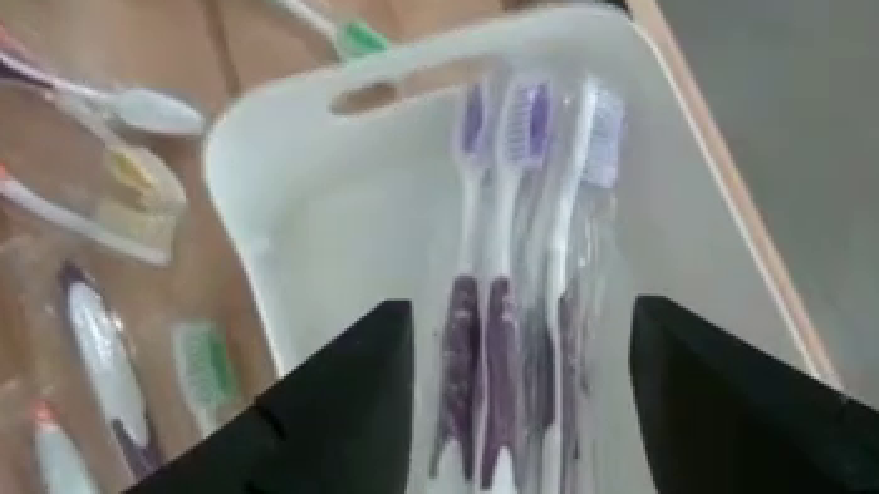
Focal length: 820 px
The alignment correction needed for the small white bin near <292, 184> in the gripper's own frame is 68 mm to the left and 36 mm down.
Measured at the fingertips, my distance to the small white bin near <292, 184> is 182 mm.
